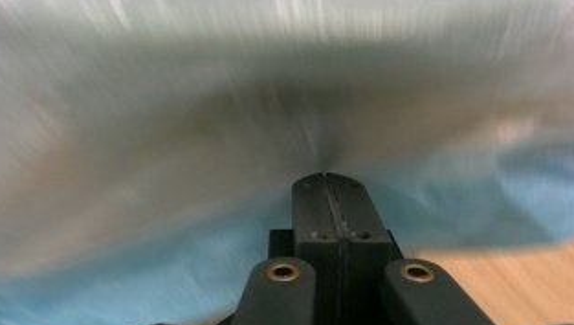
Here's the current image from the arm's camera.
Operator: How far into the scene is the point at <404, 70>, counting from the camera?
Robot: 9.9 cm
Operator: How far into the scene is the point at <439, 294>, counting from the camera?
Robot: 6.4 cm
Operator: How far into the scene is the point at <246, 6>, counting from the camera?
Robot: 9.0 cm
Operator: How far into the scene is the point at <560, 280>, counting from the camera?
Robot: 25.7 cm
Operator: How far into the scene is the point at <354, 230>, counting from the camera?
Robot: 8.2 cm
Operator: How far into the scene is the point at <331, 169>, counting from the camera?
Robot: 12.8 cm
